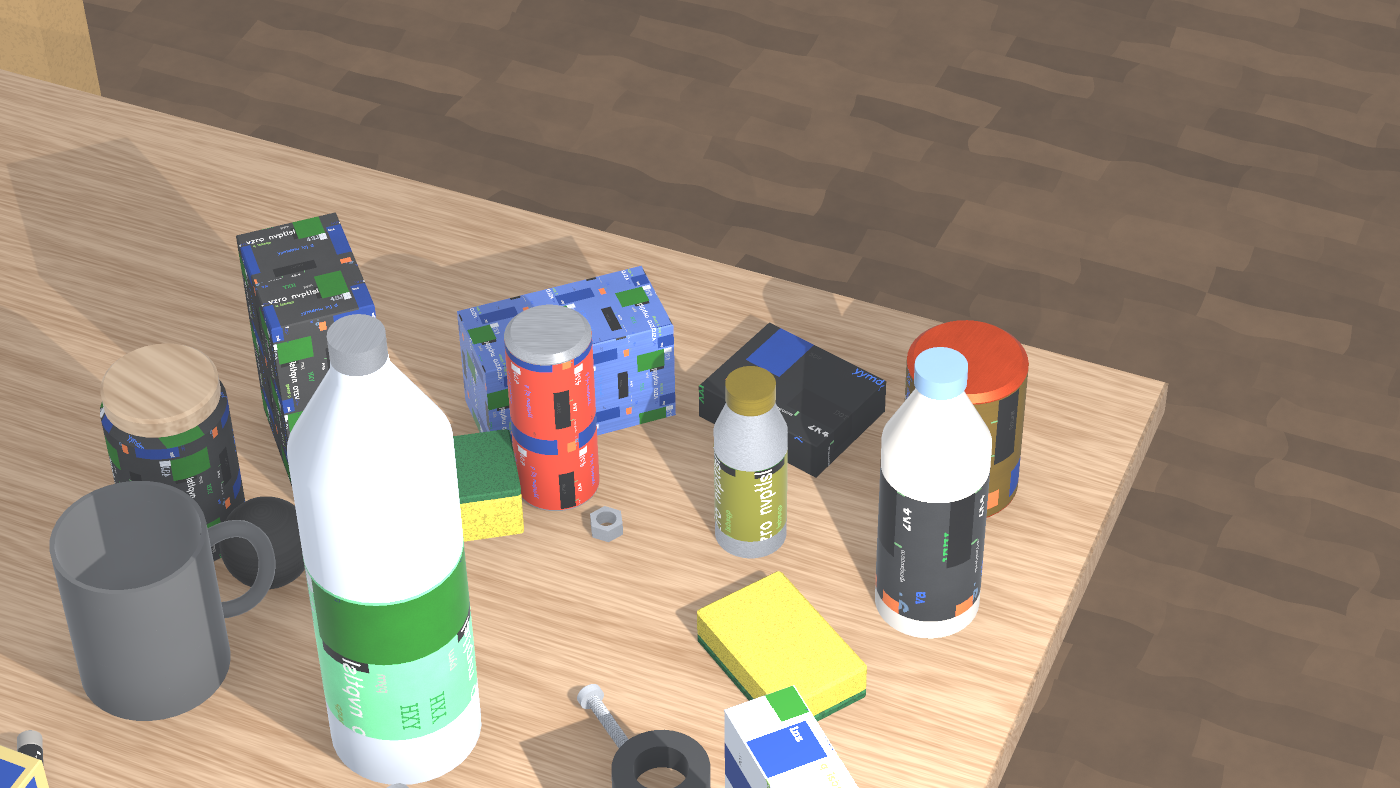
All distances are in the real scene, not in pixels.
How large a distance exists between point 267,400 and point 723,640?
35.5cm

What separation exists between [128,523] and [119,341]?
0.865 feet

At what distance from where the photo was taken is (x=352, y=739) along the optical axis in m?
1.648

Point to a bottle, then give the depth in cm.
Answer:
[385,564], 153.7 cm

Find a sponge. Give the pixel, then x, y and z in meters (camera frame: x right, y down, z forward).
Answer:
[781, 646], at (0.048, 0.148, 1.700)

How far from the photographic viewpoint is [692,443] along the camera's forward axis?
1863mm

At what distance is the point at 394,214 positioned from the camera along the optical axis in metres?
2.033

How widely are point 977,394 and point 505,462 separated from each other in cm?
29.6

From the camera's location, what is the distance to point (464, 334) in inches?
72.22

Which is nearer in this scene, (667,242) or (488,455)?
(488,455)

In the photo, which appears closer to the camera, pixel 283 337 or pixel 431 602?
pixel 431 602

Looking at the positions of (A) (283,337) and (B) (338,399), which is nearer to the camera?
(B) (338,399)

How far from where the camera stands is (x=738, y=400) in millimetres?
1709

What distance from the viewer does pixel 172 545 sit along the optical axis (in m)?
1.719

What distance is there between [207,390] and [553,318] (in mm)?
211

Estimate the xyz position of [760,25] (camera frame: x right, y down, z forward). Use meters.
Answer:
(0.077, -0.470, 3.692)

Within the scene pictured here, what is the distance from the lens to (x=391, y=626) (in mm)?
1570

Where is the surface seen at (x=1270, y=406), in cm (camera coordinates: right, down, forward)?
(62.5, 1.4, 317.3)

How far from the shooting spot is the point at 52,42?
10.405 ft
